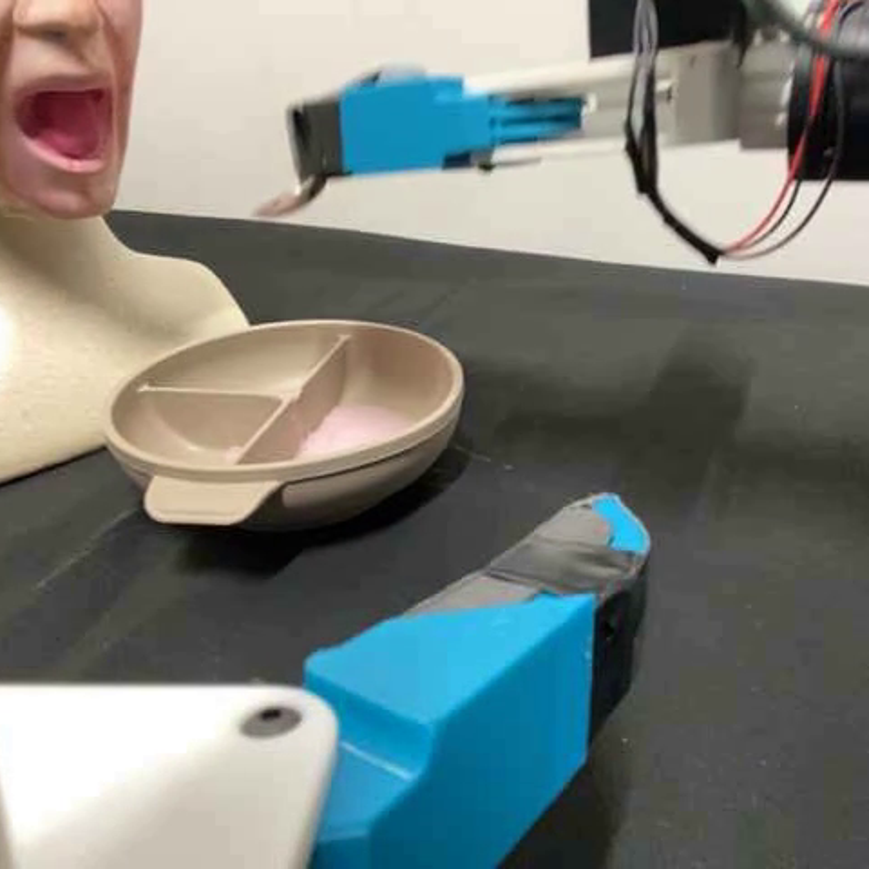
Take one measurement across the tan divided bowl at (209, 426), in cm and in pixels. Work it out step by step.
Real span ≈ 16.5 cm
Edge pixels: (107, 423), (455, 423)
Span in pixels = 455 - 107 = 348 px
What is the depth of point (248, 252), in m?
0.715
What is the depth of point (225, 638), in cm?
31.1
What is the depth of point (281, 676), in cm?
29.3
